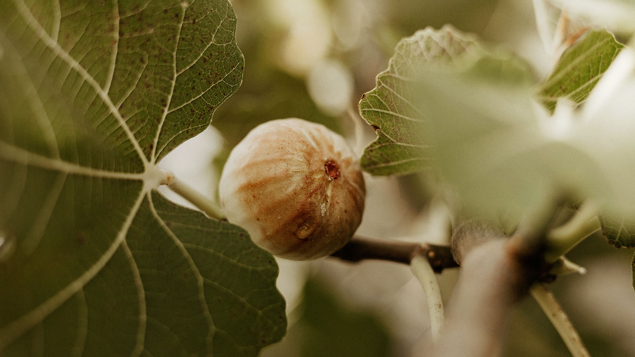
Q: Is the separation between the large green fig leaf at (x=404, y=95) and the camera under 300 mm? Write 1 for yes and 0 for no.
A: 1
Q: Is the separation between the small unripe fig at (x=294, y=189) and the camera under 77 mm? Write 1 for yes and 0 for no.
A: 0
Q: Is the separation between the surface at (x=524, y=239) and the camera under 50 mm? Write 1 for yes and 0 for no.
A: 0
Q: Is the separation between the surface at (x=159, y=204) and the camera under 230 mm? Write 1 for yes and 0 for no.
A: 1
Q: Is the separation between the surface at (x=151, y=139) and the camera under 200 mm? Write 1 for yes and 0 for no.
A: 1
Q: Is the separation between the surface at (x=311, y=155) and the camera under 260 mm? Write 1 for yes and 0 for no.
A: 1
